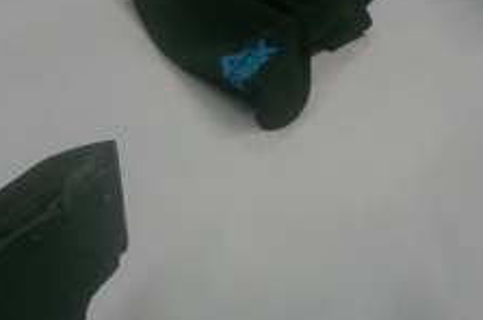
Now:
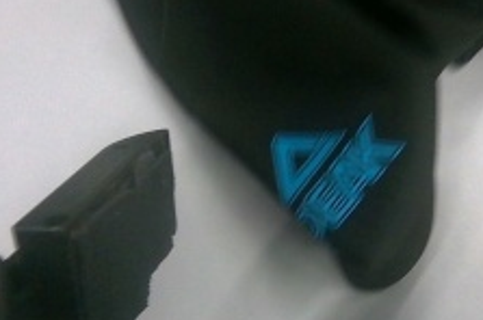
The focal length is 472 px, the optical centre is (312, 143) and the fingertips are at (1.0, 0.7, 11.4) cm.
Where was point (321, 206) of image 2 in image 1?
[241, 72]
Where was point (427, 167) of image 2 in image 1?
[295, 64]
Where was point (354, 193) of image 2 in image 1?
[256, 66]
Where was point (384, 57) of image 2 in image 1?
[269, 15]
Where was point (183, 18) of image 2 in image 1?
[179, 20]
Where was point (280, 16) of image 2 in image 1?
[224, 7]
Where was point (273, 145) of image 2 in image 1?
[221, 60]
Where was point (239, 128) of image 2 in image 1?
[206, 60]
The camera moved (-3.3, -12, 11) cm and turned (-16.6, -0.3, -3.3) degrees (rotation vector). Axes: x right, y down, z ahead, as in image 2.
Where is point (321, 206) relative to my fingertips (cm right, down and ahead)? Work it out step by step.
Match in image 1: (241, 72)
Lens distortion: small
Corrected for the turn = (241, 72) rotated by (16.6, 0.3, 3.3) degrees = (246, -83)
Parallax in y = -83 - 206 = -289 px
Pixels from centre = -83 - 143 = -226 px
Depth = (focal length * move down - pixels from centre * move ahead) / parallax = (472 * (-12) - (-226) * 11) / (-289) = (-5664 - (-2486)) / (-289) = -3178 / (-289) = 11.0 cm
Right of the camera = (x - centre x) * depth / focal length = (321 - 312) * 11.0 / 472 = 0.2 cm
Down from the camera = (y - centre y) * depth / focal length = (206 - 143) * 11.0 / 472 = 1.5 cm
From the fingertips = (right, down, depth) - fingertips = (0.2, 1.5, 11.0) - (1.0, 0.7, 11.4) = (-0.8, 0.8, -0.4) cm
Would closing now pinch that exact spot? yes
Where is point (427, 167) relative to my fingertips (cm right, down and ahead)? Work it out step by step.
Match in image 1: (295, 64)
Lens distortion: small
Corrected for the turn = (295, 64) rotated by (16.6, 0.3, 3.3) degrees = (305, -89)
Parallax in y = -89 - 167 = -256 px
Pixels from centre = -89 - 143 = -232 px
Depth = (focal length * move down - pixels from centre * move ahead) / parallax = (472 * (-12) - (-232) * 11) / (-256) = (-5664 - (-2552)) / (-256) = -3112 / (-256) = 12.2 cm
Right of the camera = (x - centre x) * depth / focal length = (427 - 312) * 12.2 / 472 = 3.0 cm
Down from the camera = (y - centre y) * depth / focal length = (167 - 143) * 12.2 / 472 = 0.6 cm
From the fingertips = (right, down, depth) - fingertips = (3.0, 0.6, 12.2) - (1.0, 0.7, 11.4) = (2.0, -0.1, 0.8) cm
Would closing now pinch that exact spot? maybe
